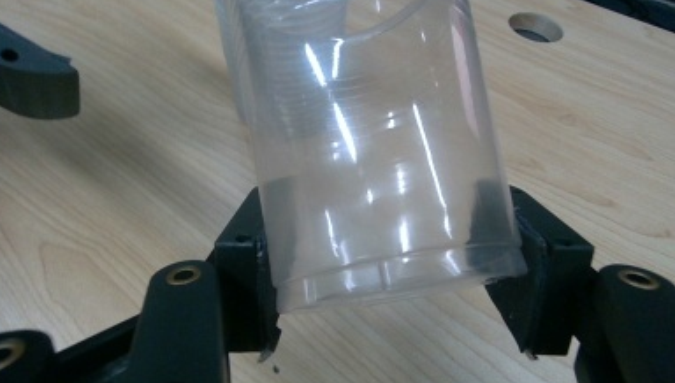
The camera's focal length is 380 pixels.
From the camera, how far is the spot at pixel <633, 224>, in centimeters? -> About 22.3 centimeters.
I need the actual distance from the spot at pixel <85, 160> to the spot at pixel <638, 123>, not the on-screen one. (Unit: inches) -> They're about 14.8 inches apart.
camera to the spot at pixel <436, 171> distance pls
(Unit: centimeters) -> It's 7.0 centimeters away.
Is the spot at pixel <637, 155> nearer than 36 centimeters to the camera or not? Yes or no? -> Yes
